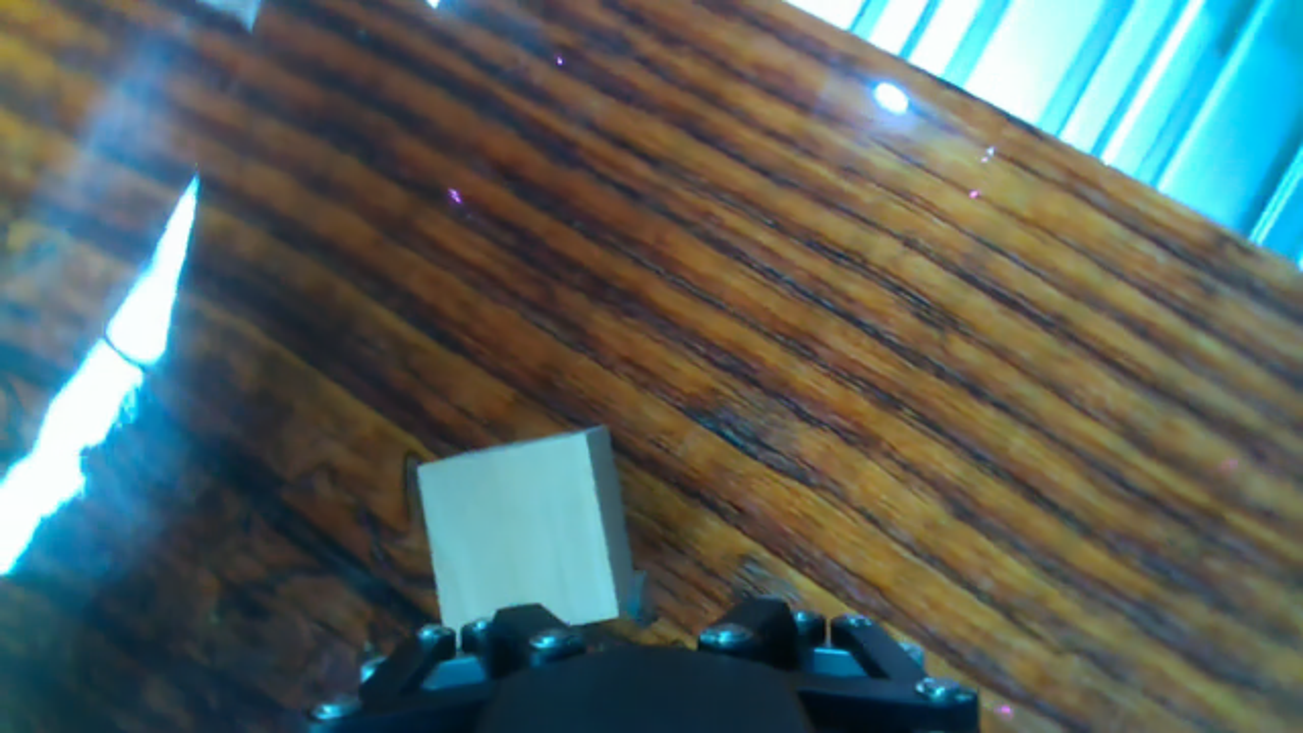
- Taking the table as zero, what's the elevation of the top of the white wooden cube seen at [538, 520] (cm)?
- 5.7 centimetres
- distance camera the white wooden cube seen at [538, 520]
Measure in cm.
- 29.9 centimetres
